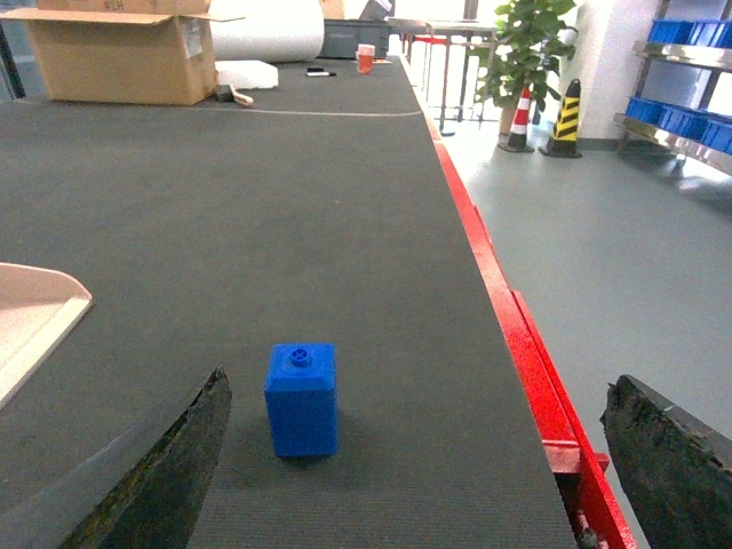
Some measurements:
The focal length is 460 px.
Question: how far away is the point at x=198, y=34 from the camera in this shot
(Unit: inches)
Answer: 57.6

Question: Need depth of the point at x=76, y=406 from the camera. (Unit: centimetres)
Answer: 36.2

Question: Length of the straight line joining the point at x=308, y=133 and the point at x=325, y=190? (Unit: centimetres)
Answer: 41.0

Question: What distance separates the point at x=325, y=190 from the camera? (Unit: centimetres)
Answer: 82.4

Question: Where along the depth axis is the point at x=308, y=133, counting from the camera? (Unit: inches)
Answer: 45.8

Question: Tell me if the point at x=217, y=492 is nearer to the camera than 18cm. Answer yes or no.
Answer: no

